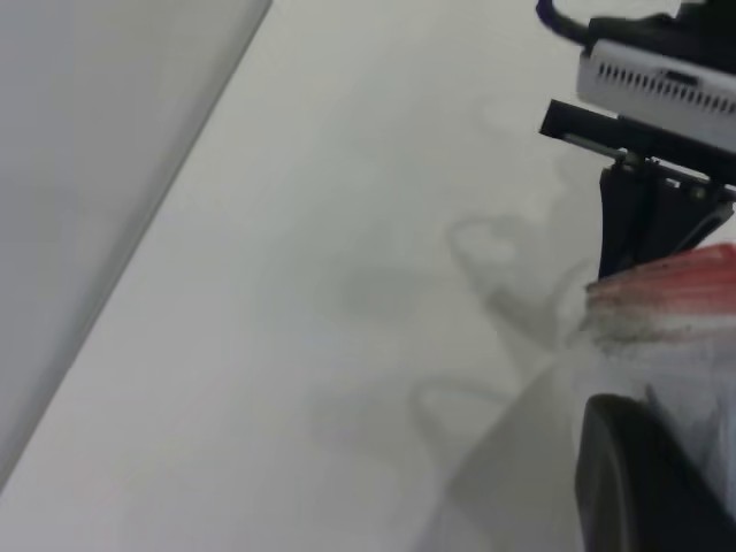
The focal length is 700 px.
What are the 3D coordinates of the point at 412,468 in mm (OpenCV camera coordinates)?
(20, 102, 389)

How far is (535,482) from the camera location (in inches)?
15.20

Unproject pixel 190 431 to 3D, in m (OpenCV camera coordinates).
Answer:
(-0.104, 0.083, 0.396)

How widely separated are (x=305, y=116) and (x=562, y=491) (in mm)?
336

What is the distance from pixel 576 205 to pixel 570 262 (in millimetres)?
54

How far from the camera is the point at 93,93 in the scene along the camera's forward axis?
1.435 ft

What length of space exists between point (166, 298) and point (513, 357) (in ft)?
0.722

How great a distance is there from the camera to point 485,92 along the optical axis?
1.899 feet

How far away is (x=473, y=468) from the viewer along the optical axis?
1.279 feet

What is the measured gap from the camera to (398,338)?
43.7 centimetres

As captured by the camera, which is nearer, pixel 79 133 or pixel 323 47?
pixel 79 133

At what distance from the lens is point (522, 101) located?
574mm

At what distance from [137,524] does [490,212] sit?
0.990ft

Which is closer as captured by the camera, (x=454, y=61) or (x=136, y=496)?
(x=136, y=496)

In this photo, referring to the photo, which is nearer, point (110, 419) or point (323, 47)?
point (110, 419)

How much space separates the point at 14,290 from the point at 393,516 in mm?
248

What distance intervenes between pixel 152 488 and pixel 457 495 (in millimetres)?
162

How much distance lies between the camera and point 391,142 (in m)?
0.540

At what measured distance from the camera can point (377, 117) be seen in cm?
55.5

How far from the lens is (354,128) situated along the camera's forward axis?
21.54 inches

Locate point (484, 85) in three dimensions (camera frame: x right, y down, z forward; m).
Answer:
(0.090, -0.164, 0.584)
